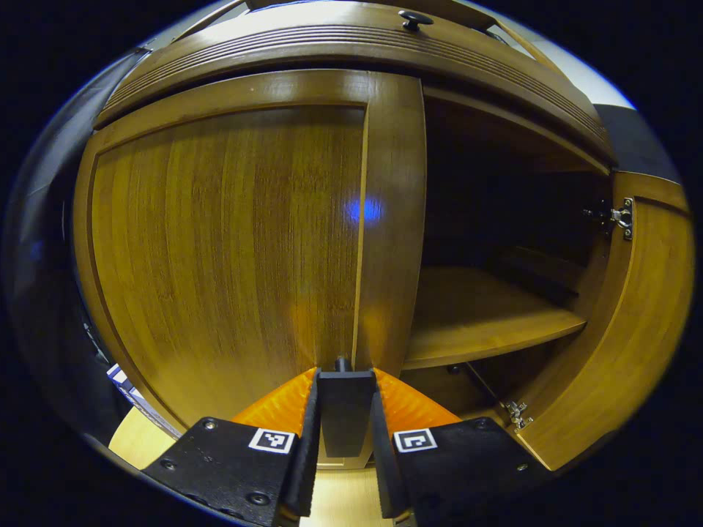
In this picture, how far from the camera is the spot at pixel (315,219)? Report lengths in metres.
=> 0.111 m
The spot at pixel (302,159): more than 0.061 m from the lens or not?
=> yep
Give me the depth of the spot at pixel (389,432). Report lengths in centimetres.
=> 6.8 cm
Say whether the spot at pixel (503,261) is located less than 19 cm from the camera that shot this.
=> nope
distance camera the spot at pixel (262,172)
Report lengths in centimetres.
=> 10.1 cm
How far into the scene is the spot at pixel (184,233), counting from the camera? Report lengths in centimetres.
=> 10.4 cm
